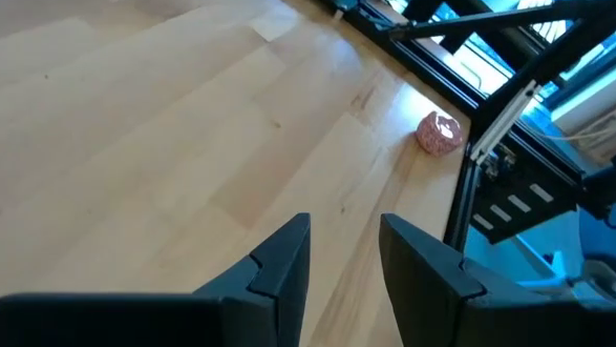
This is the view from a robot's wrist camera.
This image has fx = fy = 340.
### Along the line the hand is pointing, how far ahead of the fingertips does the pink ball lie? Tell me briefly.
The pink ball: 0.364 m.

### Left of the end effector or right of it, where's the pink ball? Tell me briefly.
I'd say right.

